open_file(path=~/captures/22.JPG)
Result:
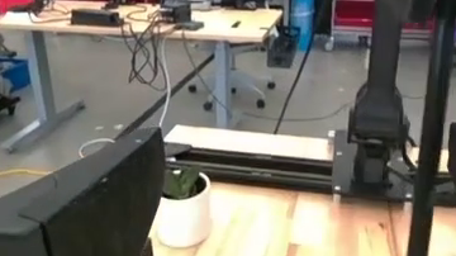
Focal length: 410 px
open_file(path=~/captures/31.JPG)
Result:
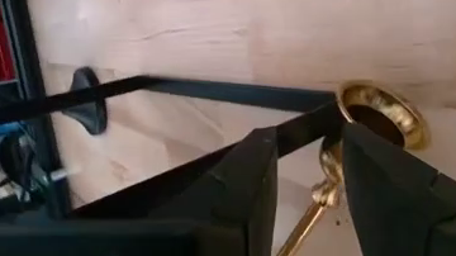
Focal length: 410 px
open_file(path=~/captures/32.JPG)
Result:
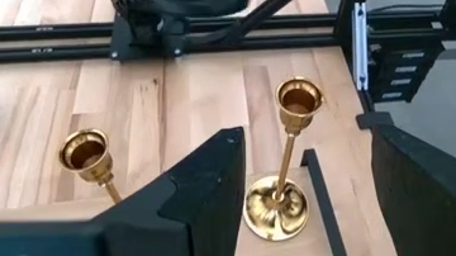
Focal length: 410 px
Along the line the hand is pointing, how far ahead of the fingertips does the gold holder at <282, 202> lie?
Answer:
Approx. 25.7 centimetres
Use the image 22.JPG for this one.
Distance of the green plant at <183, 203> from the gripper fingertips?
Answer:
Approx. 44.9 centimetres
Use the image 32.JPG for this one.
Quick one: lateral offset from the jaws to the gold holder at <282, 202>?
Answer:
Left 0.3 centimetres
